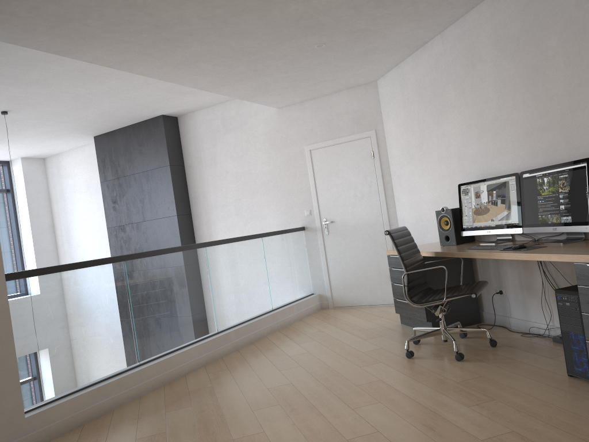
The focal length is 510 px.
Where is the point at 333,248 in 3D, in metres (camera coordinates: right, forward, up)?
(0.50, 6.53, -0.35)

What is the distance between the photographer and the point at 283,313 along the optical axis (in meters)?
5.86

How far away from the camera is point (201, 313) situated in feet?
15.8

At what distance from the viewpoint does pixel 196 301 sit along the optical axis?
4764 mm

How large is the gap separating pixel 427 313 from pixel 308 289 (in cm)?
233

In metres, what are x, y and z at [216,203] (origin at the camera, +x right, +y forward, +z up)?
(-1.13, 7.41, 0.25)

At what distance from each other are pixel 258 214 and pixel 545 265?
4.03 m

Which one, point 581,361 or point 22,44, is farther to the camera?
point 22,44

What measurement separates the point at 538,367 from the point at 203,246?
302 cm

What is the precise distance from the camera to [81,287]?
3.73 metres

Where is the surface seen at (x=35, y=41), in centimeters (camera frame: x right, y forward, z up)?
(-185, 364, 128)

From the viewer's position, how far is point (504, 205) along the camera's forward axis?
13.1 feet

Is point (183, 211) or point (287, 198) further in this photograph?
point (183, 211)

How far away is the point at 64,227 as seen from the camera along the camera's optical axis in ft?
29.9

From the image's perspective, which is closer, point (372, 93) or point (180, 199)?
point (372, 93)

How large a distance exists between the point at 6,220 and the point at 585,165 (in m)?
9.03

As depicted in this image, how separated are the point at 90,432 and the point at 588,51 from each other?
4017 mm

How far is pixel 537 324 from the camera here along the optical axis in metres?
4.01

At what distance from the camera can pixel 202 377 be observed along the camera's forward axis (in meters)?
4.21

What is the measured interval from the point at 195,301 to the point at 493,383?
2704mm

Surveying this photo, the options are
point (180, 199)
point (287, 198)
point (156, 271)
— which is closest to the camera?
point (156, 271)

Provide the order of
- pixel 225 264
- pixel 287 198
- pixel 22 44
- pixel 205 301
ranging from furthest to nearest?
pixel 287 198, pixel 225 264, pixel 205 301, pixel 22 44

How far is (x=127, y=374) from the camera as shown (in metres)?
3.88
